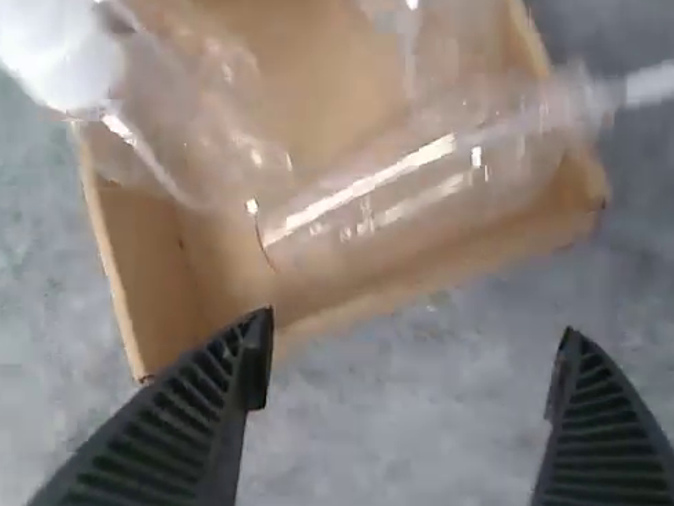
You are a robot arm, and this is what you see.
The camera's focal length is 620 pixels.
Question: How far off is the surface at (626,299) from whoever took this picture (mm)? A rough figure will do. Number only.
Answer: 207

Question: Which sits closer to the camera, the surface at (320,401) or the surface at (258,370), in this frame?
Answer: surface at (258,370)

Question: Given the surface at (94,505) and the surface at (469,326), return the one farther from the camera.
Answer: surface at (469,326)

